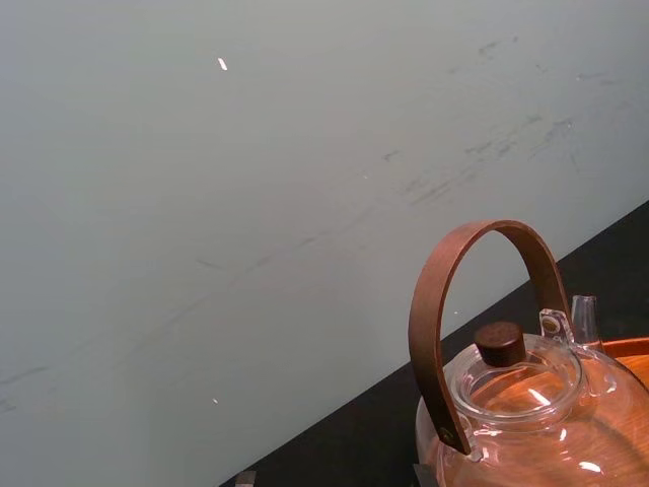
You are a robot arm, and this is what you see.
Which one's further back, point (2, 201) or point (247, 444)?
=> Point (247, 444)
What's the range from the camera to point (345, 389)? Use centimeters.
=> 44.8 cm
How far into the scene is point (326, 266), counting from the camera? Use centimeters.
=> 41.8 cm
